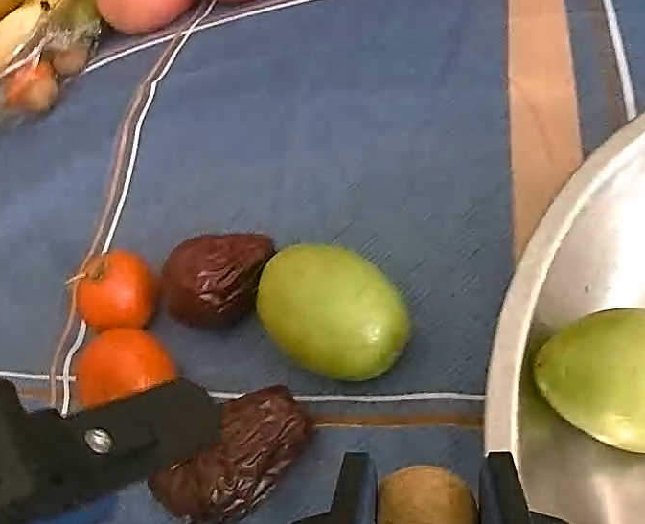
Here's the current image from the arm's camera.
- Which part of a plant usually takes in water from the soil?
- The roots
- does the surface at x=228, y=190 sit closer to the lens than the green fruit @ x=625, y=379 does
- No.
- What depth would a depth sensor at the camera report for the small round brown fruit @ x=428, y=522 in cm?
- 10.6 centimeters or so.
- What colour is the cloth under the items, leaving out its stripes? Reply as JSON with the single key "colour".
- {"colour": "blue"}
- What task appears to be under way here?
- It looks like a gripper is picking up produce, perhaps to put it in a bowl.
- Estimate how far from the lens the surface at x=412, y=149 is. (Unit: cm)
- About 22.1 centimeters.
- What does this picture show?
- A black gripper is held over a blue cloth with white and orange-brown stripes, on which there are small orange fruits, dark wrinkled items and a green fruit, with a metal bowl holding another green fruit on the right.
